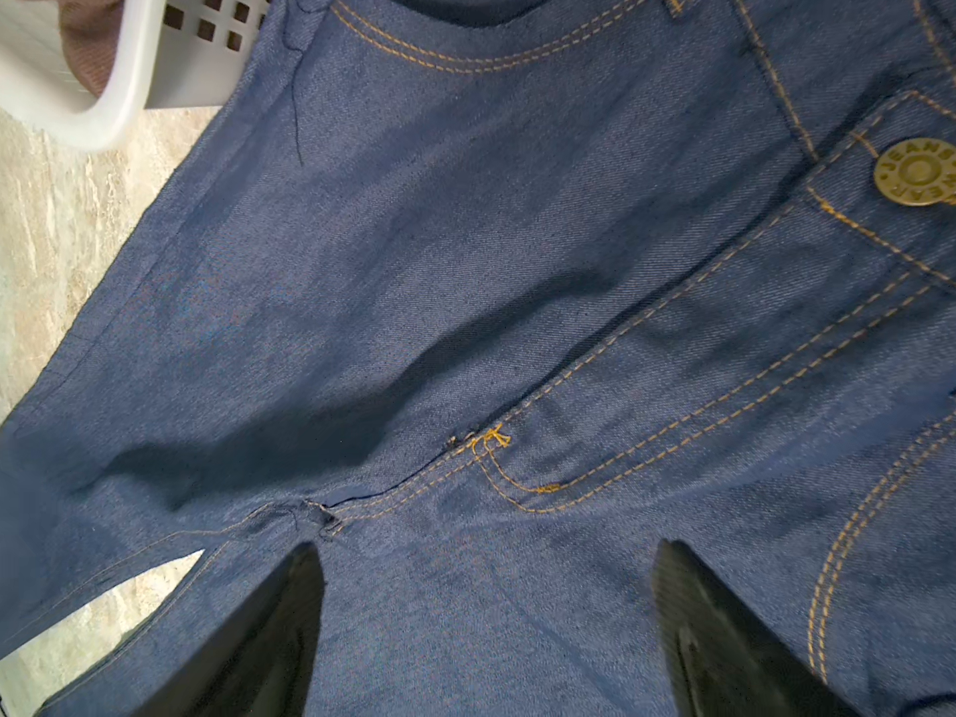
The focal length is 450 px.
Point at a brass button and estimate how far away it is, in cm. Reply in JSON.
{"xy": [918, 170], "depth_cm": 13.8}
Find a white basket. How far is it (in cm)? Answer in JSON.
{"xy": [132, 53], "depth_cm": 14.6}
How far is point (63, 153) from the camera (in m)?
0.341
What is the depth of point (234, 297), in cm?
28.1
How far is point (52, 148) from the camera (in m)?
0.345
